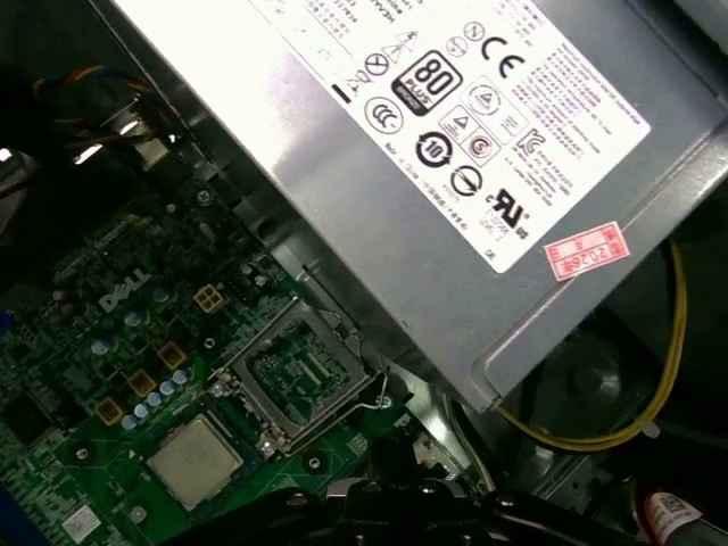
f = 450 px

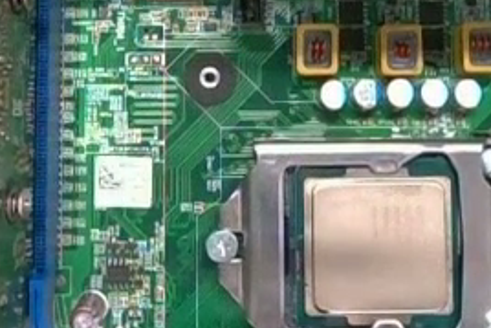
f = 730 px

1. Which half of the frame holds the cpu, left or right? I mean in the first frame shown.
left
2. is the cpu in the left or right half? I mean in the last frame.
right
